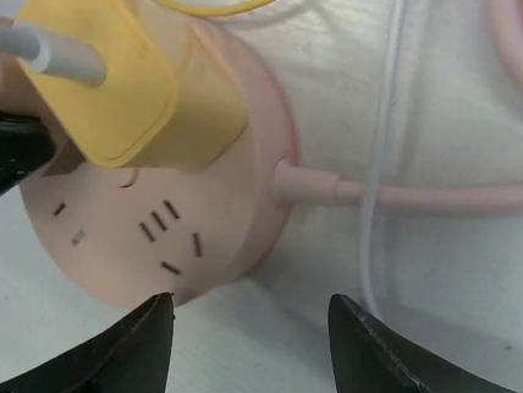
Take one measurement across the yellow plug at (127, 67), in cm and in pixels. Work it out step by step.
True span ~ 3.4 cm
Opposite edges: (59, 119), (187, 23)
Apparent span = sqrt((187 - 59)**2 + (119 - 23)**2) = 160 px
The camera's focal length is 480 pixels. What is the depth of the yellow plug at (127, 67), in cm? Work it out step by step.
Depth = focal length * true span / apparent span = 480 * 3.4 / 160 = 10.2 cm
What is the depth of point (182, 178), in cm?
14.5
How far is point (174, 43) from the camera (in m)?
0.10
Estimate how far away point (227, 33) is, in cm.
15.4
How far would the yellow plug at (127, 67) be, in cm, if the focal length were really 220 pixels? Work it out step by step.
Depth = focal length * true span / apparent span = 220 * 3.4 / 160 = 4.7 cm
